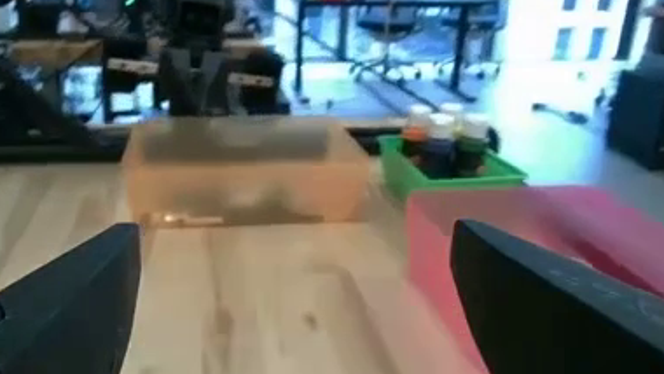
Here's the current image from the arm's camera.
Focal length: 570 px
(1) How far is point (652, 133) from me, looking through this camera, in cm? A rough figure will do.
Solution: 352 centimeters.
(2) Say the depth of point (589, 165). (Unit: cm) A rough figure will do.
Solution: 353 centimeters.
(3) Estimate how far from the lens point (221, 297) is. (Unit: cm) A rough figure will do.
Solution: 46 centimeters.
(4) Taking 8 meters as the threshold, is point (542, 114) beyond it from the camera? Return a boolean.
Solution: False
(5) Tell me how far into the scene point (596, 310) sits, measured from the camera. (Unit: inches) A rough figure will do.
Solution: 3 inches.
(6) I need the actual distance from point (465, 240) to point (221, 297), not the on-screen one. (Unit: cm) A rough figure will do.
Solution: 38 centimeters.
